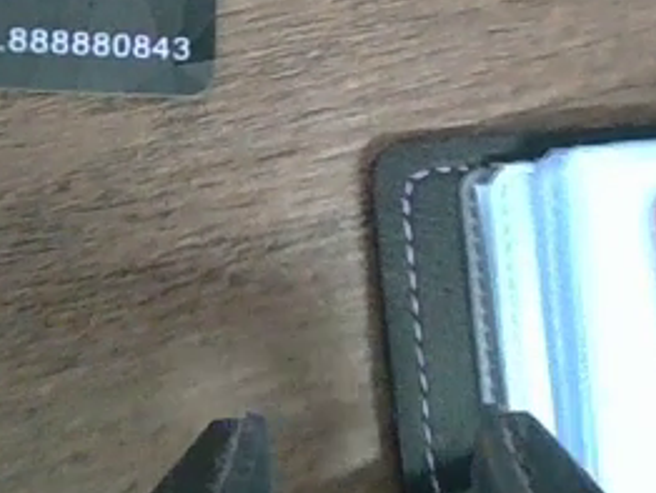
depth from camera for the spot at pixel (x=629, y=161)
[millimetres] 116
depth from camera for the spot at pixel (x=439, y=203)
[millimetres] 119
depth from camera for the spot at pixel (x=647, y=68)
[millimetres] 127
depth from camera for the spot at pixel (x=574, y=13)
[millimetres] 124
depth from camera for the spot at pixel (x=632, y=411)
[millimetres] 118
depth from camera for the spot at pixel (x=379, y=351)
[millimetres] 119
